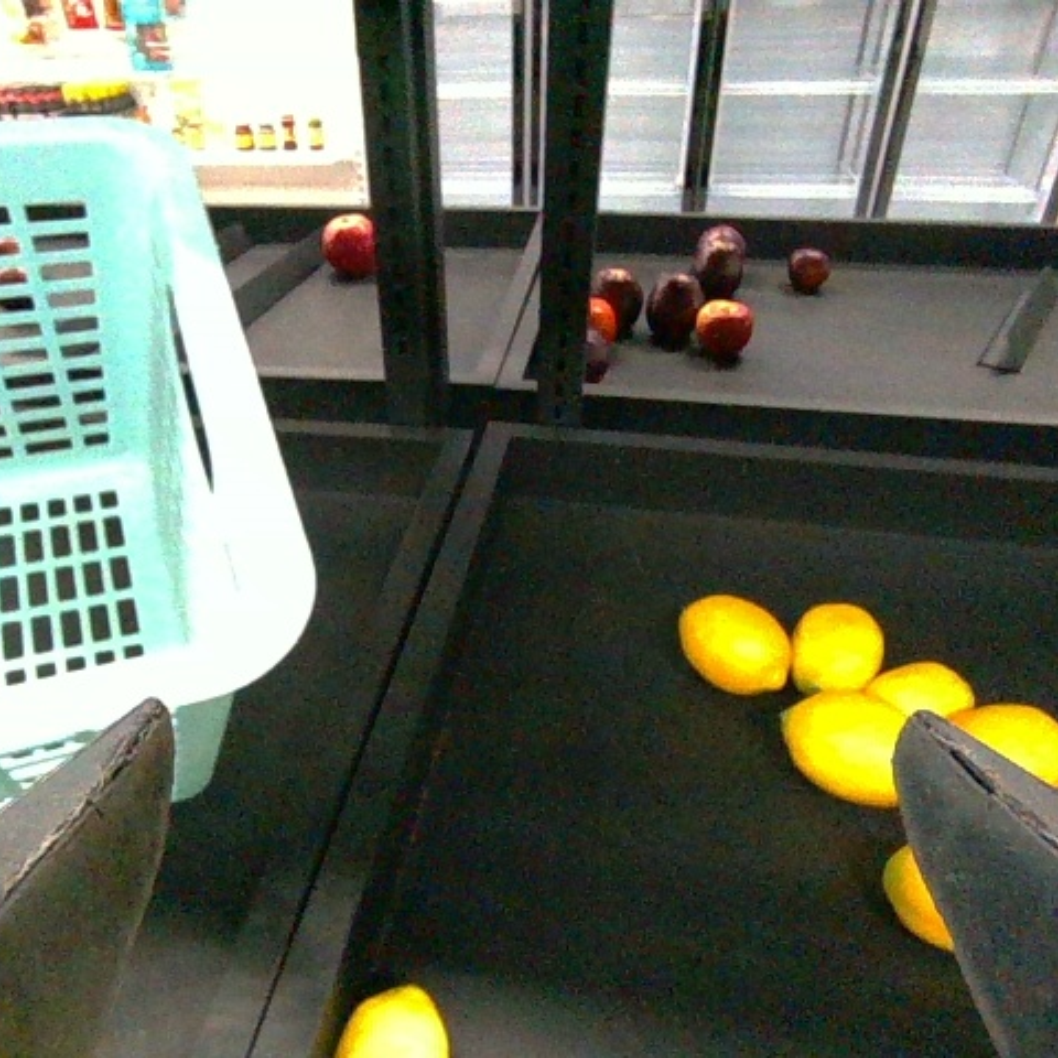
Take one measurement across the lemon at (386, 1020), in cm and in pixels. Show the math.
True size: about 4.7 cm
Opposite edges: (349, 1020), (444, 1020)
Size in the image = 444 - 349 = 95 px
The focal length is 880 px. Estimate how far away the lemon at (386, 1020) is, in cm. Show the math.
Depth = focal length * true size / size in the image = 880 * 4.7 / 95 = 43.5 cm
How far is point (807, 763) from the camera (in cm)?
58.0
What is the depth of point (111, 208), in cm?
39.5
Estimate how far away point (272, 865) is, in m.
0.48
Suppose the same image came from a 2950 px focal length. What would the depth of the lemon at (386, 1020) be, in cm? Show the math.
Depth = focal length * true size / size in the image = 2950 * 4.7 / 95 = 145.9 cm
